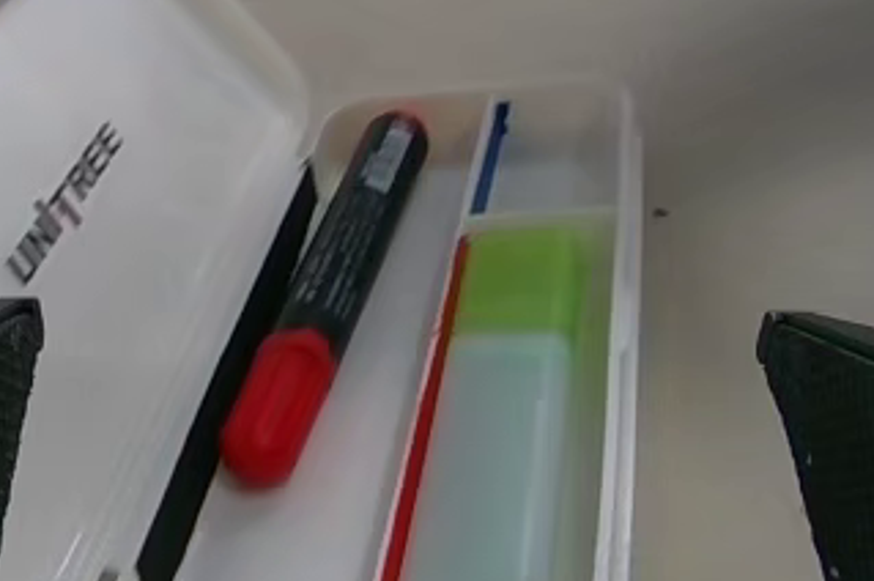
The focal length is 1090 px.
the red marker depth (from camera) (centimetres) = 22.6
the red marker_width (centimetres) = 1.7
